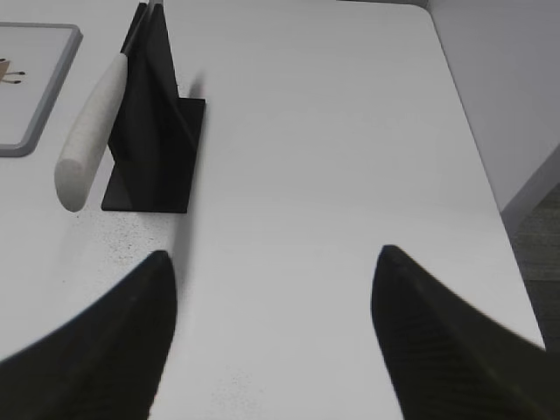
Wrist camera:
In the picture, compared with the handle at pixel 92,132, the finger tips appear lower.
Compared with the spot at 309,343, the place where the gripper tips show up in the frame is higher.
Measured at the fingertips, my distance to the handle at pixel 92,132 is 19 cm.
